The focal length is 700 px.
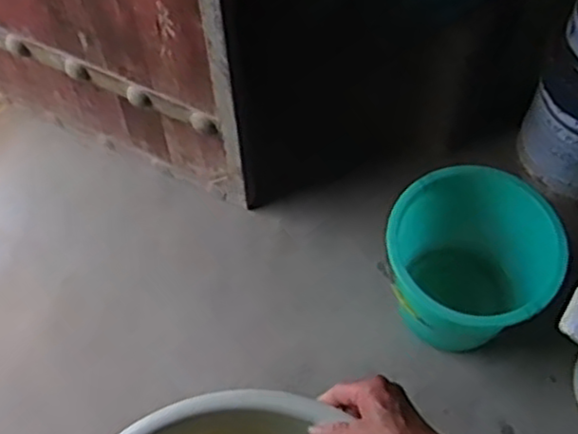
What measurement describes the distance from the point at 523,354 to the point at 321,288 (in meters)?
0.422

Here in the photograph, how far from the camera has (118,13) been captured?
120.6 cm

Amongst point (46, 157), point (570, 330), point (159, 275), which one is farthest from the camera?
point (46, 157)

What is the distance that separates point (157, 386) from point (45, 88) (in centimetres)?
70.4

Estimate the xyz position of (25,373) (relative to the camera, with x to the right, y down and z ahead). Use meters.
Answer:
(-0.518, 0.307, 1.379)

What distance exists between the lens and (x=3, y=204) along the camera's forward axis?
1.554 m

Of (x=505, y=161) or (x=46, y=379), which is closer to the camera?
(x=46, y=379)

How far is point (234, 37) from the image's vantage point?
1393mm

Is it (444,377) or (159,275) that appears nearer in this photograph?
(444,377)

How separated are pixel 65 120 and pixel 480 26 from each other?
94.9cm

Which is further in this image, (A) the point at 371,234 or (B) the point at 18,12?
(A) the point at 371,234

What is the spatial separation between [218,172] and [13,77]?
0.530 metres

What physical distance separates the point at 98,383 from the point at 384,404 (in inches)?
38.01

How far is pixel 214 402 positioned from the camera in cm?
60.9

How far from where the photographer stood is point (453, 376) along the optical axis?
4.413ft

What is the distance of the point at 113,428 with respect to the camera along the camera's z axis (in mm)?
1339

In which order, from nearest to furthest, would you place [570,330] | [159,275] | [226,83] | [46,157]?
1. [570,330]
2. [226,83]
3. [159,275]
4. [46,157]

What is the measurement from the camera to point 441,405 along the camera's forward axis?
4.408 feet

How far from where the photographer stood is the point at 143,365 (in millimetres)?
1381

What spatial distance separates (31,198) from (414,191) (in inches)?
36.31

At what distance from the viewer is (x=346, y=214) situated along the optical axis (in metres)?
1.551

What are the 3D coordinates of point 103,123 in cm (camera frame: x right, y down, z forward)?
(-41.1, -20.7, 155.8)

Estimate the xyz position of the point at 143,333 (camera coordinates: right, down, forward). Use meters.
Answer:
(-0.293, 0.236, 1.414)
